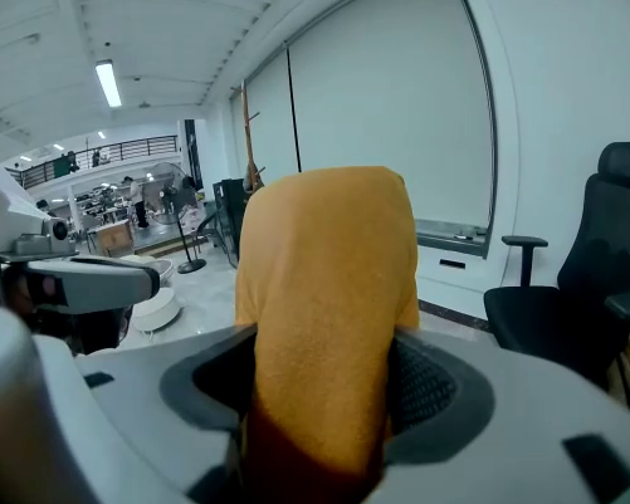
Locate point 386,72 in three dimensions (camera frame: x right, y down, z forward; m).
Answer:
(0.486, -1.213, 0.920)

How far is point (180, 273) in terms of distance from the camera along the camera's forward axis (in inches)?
85.83

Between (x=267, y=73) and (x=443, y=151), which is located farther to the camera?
(x=267, y=73)

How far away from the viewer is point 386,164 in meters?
1.209

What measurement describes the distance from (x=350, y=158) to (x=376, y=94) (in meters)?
0.528

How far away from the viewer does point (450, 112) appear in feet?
2.565

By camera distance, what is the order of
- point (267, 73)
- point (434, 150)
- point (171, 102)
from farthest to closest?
point (171, 102)
point (267, 73)
point (434, 150)

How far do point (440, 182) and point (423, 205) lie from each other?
18.9 cm

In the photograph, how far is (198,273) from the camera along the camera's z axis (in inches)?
84.91

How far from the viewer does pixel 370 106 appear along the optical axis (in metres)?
1.114

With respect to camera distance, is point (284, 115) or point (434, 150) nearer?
point (434, 150)

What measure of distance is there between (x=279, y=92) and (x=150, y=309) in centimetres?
244.4

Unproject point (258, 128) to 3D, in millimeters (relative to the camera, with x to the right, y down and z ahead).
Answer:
(-779, -1656, 2217)

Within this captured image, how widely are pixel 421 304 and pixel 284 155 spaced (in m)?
1.999

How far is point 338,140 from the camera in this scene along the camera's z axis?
4.652 feet

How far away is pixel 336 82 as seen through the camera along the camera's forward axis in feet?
3.966

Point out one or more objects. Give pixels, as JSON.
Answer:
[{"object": "orange pillow", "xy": [323, 292]}]

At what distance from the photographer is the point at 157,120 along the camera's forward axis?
260.5 cm
